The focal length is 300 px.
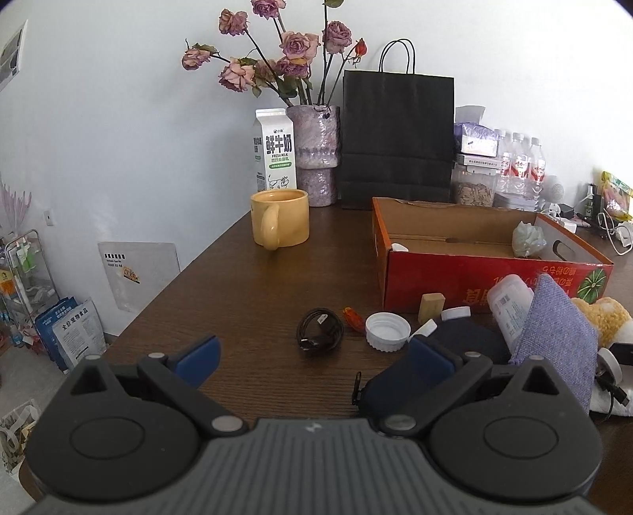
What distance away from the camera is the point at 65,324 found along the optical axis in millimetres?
947

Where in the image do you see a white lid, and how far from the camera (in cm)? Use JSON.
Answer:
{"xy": [387, 330], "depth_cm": 24.9}

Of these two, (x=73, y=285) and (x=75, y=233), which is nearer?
(x=75, y=233)

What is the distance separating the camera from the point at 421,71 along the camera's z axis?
1.964 ft

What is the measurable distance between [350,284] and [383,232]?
0.265ft

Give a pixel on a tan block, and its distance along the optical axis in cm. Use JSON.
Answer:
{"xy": [431, 308], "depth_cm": 26.9}

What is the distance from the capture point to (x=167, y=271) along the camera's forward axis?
967mm

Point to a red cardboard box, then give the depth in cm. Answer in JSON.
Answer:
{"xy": [467, 277], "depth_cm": 26.7}

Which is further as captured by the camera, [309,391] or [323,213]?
[323,213]

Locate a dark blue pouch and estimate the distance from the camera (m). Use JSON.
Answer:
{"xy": [467, 340], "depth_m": 0.211}

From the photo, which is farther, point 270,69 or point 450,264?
point 270,69

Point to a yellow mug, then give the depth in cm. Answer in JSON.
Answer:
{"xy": [281, 221], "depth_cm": 44.3}

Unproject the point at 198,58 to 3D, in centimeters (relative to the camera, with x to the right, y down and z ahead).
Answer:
(-25.7, -45.1, 49.7)

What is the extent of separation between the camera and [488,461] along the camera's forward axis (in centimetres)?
4.1

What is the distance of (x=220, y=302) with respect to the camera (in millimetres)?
331

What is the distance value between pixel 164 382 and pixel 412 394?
15.4 centimetres

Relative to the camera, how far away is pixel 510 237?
0.459 m

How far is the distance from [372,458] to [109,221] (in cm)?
120.0

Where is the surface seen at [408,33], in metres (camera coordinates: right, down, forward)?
(0.237, -0.587, 0.555)

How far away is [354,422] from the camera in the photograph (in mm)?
59

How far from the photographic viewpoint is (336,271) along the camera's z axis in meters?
0.392

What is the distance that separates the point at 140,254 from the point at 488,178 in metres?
1.123

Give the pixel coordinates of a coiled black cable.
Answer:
(319,335)
